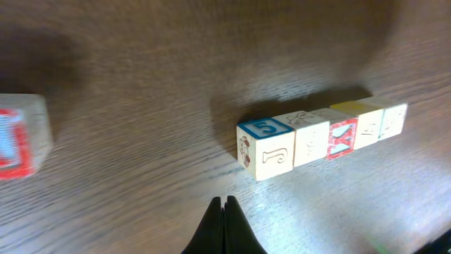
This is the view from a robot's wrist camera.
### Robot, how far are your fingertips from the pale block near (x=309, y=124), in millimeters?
94 mm

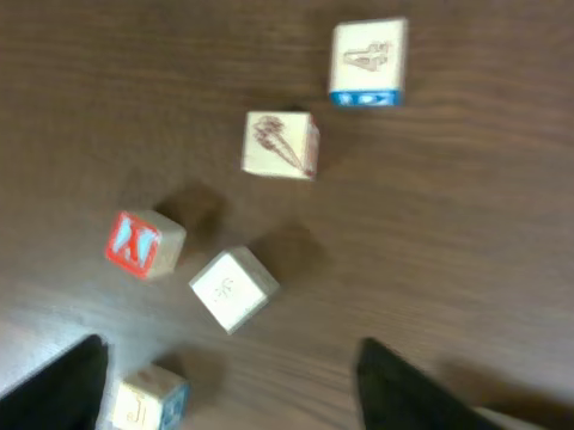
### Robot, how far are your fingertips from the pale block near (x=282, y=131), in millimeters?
120 mm

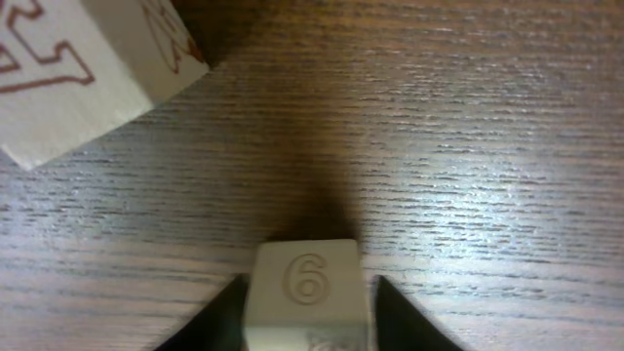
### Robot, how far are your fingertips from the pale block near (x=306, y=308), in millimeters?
18 mm

